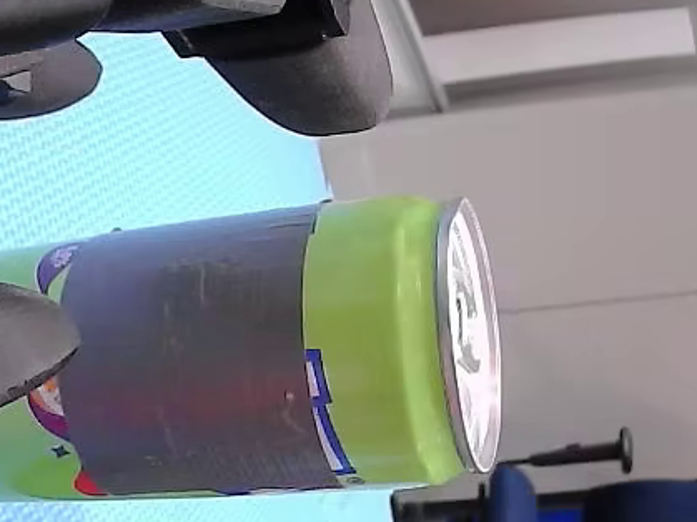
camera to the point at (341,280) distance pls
About 0.20 metres.

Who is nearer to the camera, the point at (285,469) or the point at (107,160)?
The point at (285,469) is closer to the camera.

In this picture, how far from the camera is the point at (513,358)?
Close to 2.59 metres.

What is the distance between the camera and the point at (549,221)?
Its depth is about 2.52 metres.

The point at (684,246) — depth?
It's roughly 2.46 metres from the lens.

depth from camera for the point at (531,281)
Around 2.55 metres.

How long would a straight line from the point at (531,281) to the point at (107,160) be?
About 2.22 metres.

